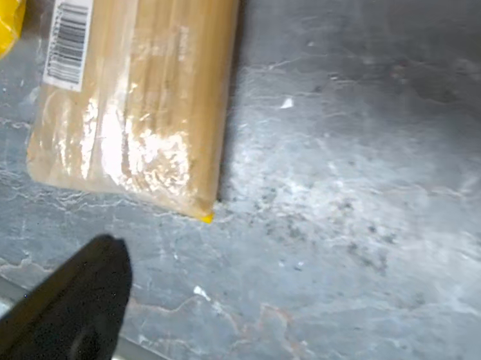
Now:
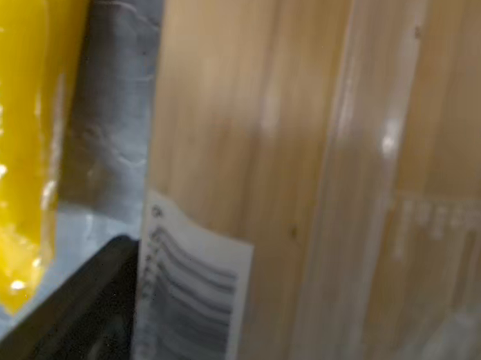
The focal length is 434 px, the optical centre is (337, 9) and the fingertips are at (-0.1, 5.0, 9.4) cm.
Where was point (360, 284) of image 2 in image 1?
[134, 6]
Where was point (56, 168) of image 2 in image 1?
out of view
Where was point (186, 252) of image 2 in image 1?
[69, 4]
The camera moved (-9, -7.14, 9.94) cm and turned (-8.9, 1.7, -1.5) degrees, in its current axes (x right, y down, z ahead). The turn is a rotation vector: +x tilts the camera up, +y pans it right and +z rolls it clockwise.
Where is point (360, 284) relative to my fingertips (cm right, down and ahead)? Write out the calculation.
Same point in image 1: (134, 6)
Lens distortion: small
Without the rotation = (134, 6) rotated by (8.9, -1.7, 1.5) degrees = (116, -68)
Disparity in y = -68 - 284 = -352 px
Pixels from centre = -68 - 9 = -77 px
Depth = (focal length * move down - pixels from centre * move ahead) / disparity = (434 * (-7.14) - (-77) * 9.94) / (-352) = (-3098.76 - (-765.38)) / (-352) = -2333.38 / (-352) = 6.6 cm
Right of the camera ~ 0.4 cm
Down from the camera ~ 4.0 cm
From the fingertips = (right, down, depth) - fingertips = (0.4, 4.0, 6.6) - (-0.1, 5.0, 9.4) = (0.5, -1.0, -2.8) cm
Between the fingers? no
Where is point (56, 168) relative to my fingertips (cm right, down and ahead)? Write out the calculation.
Same point in image 1: out of view, so can't triangulate
Estimated depth ~ 9.2 cm
Right of the camera ~ -6.0 cm
Down from the camera ~ 3.2 cm
From the fingertips = (right, down, depth) - fingertips = (-6.0, 3.2, 9.2) - (-0.1, 5.0, 9.4) = (-5.9, -1.8, -0.2) cm
Between the fingers? no
